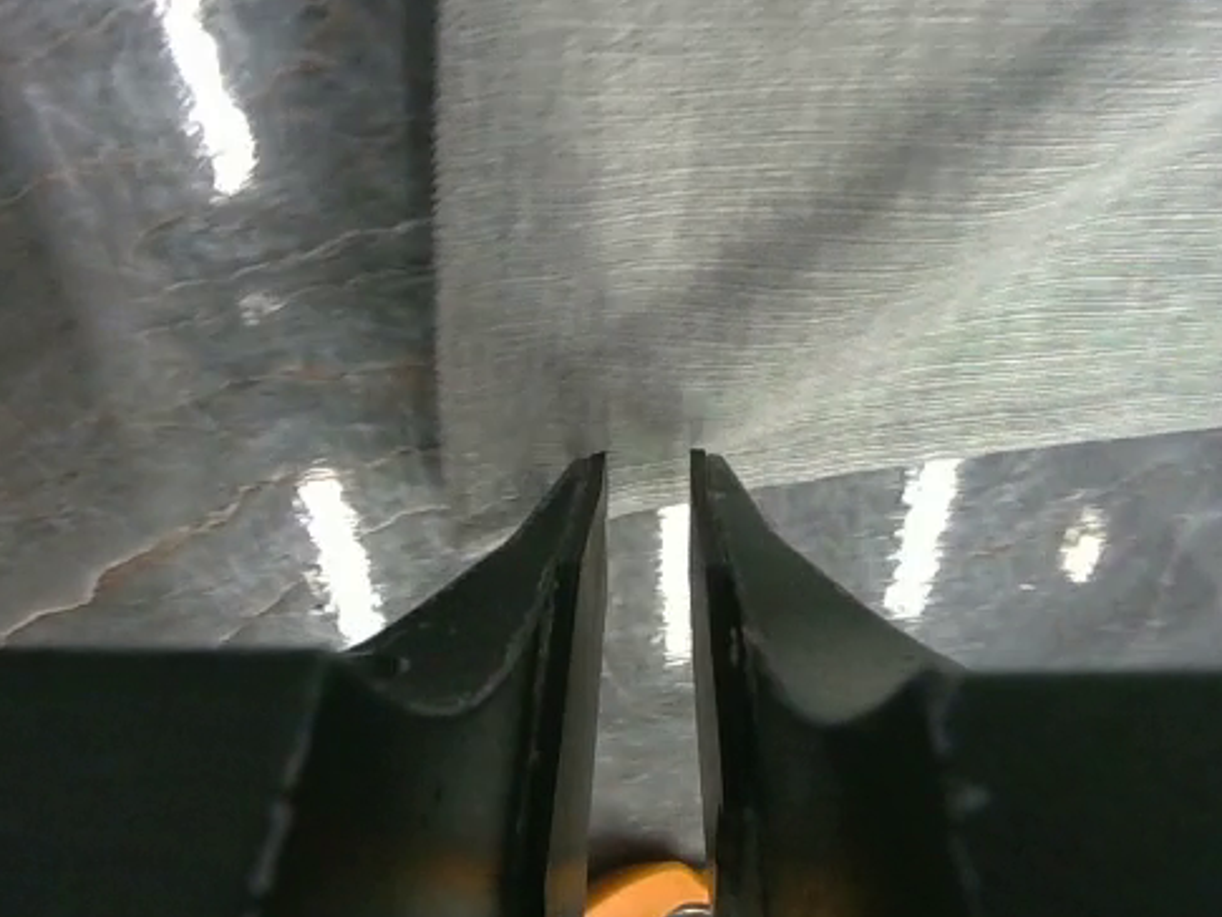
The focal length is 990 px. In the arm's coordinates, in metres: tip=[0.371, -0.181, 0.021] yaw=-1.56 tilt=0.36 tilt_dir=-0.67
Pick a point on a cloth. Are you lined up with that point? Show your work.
Cloth: at (936, 99)
Where the gripper would land: (632, 438)
Offset right in the image ~ 0.043 m
Offset up in the image ~ 0.053 m
Image right, in the arm's axes = (cos(yaw), sin(yaw)) = (cos(-1.56), sin(-1.56)) = (0.011, -1.000)
Image up, in the arm's axes = (-sin(yaw), cos(yaw)) = (1.000, 0.011)
Move = offset right * image right + offset up * image up = 0.043 * (0.011, -1.000) + 0.053 * (1.000, 0.011) = (0.053, -0.042) m
New position = tip + move = (0.371, -0.181) + (0.053, -0.042) = (0.424, -0.223) m
Length of the move = sqrt(0.053**2 + (-0.042)**2) = 0.068 m
Lined up (within 0.02 m)? 0.068 >= 0.02, so no
